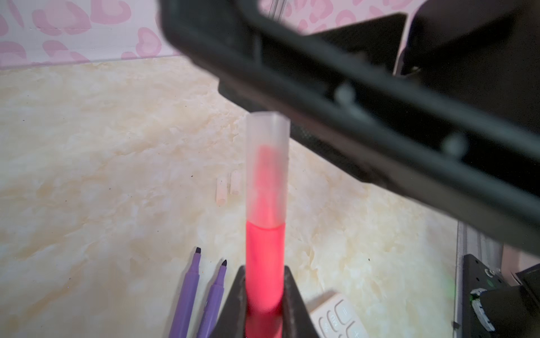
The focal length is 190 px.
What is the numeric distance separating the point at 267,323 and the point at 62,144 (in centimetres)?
33.9

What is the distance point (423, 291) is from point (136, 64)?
2.121 ft

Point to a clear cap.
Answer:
(267,163)

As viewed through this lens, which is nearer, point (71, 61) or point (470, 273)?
point (470, 273)

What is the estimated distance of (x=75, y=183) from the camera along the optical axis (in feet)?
0.750

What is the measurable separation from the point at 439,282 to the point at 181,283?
1.290ft

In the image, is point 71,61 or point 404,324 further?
point 71,61

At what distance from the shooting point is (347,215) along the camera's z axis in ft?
1.088

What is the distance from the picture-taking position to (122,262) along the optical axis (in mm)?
198

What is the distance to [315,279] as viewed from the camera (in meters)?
0.248

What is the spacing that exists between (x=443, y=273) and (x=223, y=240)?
14.85 inches

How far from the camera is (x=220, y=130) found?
0.359 metres

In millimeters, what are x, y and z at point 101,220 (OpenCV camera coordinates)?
(-183, 55, 214)

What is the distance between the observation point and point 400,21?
0.264 feet

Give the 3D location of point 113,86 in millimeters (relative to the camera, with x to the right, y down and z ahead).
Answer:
(-271, -140, 343)

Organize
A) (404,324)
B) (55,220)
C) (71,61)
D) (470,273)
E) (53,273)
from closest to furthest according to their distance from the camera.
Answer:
(53,273) → (55,220) → (404,324) → (470,273) → (71,61)

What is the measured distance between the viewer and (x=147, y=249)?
0.212 meters

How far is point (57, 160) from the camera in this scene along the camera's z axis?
238 mm
